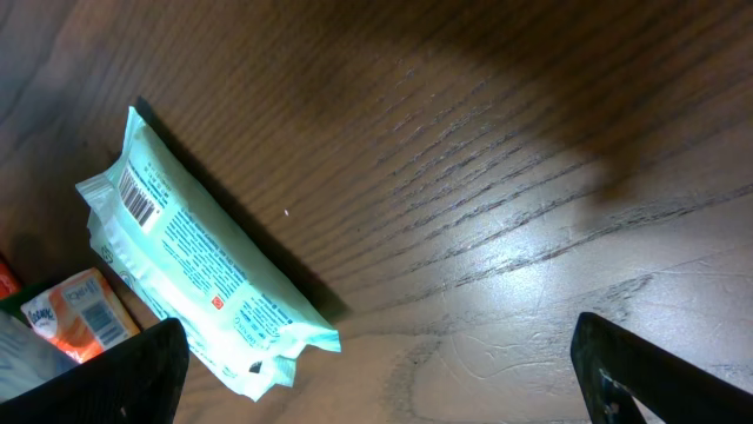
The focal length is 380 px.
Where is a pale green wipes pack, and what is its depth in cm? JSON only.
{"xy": [181, 253], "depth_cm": 16.2}
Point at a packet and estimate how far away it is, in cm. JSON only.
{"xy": [77, 316], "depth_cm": 22.0}
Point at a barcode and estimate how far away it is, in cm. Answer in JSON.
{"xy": [139, 204], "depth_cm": 16.3}
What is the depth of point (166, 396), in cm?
8.5
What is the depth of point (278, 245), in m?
0.17
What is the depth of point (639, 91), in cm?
9.6
